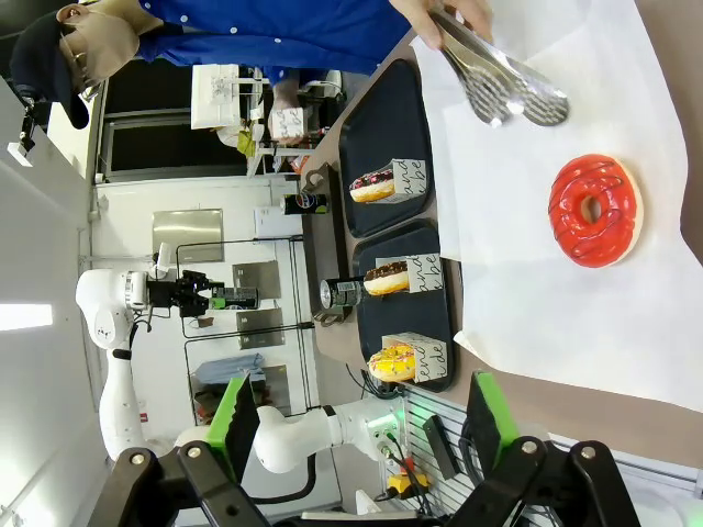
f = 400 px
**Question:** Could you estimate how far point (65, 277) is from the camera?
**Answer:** about 3.12 m

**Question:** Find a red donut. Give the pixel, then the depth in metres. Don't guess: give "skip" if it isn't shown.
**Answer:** (593, 210), 0.29 m

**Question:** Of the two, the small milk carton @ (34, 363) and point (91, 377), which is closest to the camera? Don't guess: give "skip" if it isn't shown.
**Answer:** skip

